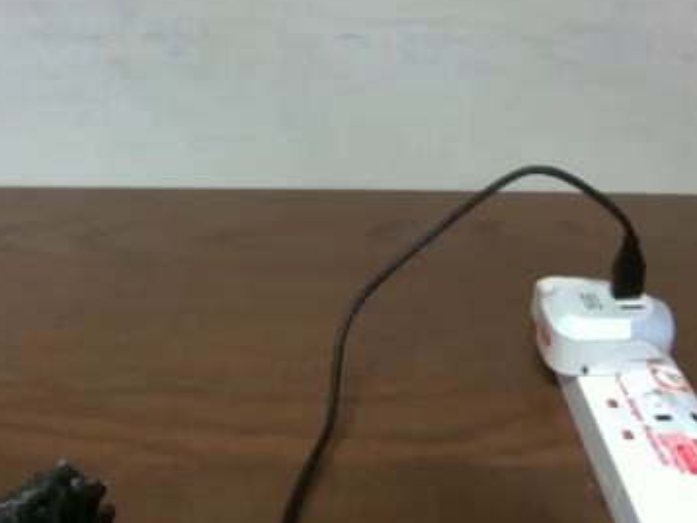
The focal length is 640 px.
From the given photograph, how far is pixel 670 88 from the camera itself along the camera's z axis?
560 mm

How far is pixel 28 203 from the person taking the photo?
60.5 cm

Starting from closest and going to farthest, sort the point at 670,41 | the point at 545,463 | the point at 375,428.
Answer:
the point at 545,463, the point at 375,428, the point at 670,41

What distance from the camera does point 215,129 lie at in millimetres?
601

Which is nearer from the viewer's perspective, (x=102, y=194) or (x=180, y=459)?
(x=180, y=459)

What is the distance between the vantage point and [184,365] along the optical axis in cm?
38.9

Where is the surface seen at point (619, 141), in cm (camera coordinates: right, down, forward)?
(25.7, -11.3, 58.6)

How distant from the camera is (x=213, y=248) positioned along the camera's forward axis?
52.2 centimetres

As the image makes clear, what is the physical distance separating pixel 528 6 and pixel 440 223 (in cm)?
19.7

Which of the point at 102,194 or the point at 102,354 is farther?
the point at 102,194

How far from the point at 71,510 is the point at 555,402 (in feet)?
0.997

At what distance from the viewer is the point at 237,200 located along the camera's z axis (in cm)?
60.4

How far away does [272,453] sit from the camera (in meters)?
0.323

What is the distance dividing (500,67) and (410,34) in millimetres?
85

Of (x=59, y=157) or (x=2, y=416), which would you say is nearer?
(x=2, y=416)

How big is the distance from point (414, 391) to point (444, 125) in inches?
12.04

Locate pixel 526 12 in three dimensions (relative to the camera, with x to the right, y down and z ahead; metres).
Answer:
(0.152, -0.212, 0.538)

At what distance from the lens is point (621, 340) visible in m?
0.318

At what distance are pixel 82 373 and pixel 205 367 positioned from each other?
7.2 cm

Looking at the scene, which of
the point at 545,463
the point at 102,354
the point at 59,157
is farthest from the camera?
the point at 59,157

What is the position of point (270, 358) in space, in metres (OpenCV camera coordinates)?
(-0.047, 0.060, 0.393)

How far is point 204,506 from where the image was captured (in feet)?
0.972

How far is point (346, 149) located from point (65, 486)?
1.747 ft
